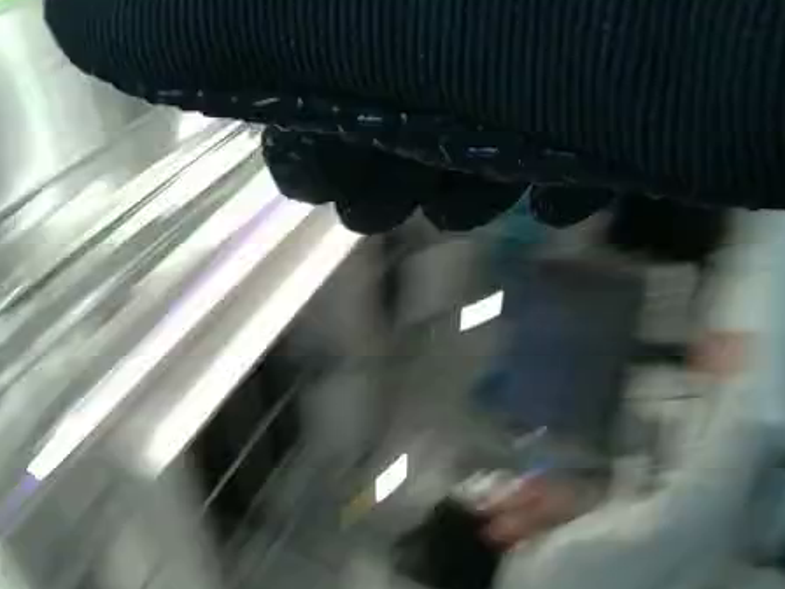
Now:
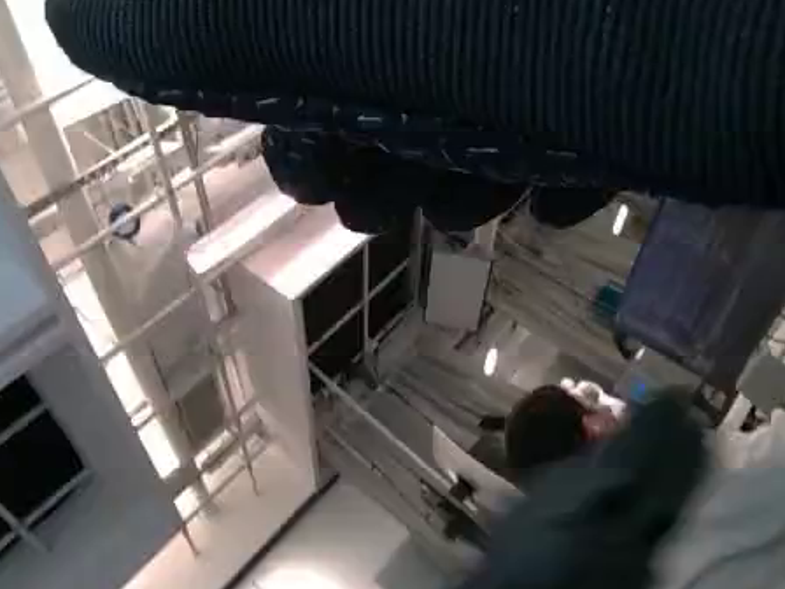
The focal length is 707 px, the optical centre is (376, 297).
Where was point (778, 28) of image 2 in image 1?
on the gripper
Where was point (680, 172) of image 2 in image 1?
on the gripper
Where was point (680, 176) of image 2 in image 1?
on the gripper
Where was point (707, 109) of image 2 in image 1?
on the gripper
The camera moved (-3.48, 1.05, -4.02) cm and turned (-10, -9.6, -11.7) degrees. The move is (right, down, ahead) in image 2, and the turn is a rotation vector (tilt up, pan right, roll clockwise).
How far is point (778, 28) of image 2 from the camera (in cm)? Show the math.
Same point in image 1: it moves with the camera, so can't triangulate
Estimated depth ~ 5.3 cm
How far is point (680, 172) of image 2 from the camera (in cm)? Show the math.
Same point in image 1: it moves with the camera, so can't triangulate
Estimated depth ~ 6.2 cm
